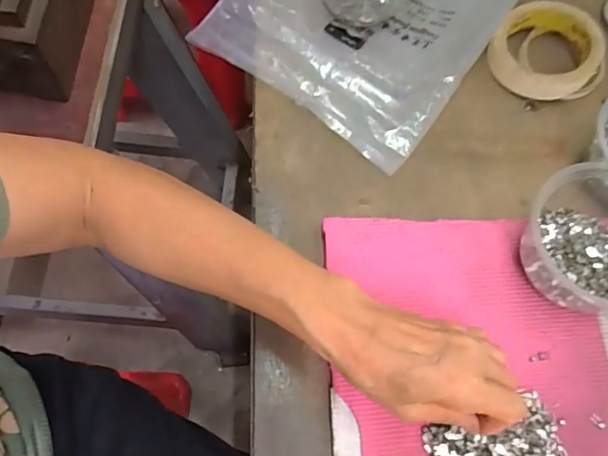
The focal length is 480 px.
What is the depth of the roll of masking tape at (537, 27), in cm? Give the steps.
Endpoints: (487, 51), (606, 51)
True size ≈ 11.5 cm
Apparent size = 606 - 487 = 119 px
Distance = focal length * true size / apparent size = 480 * 11.5 / 119 = 46.4 cm
